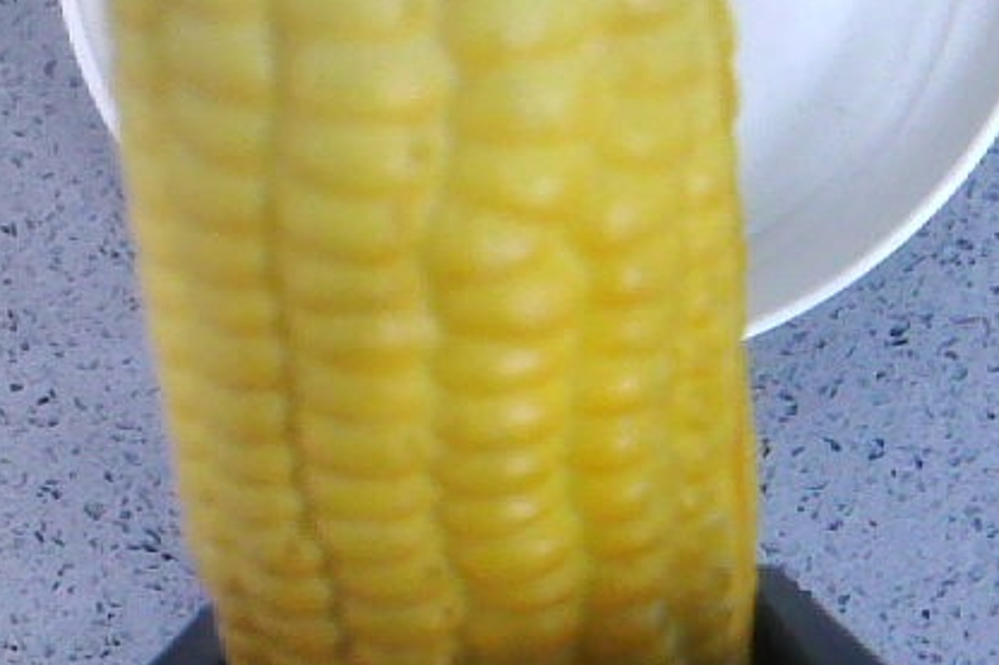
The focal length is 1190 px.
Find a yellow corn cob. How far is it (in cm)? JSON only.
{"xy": [426, 92], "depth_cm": 7.0}
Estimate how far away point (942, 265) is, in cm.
24.3
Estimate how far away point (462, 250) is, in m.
0.07
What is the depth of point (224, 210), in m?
0.07
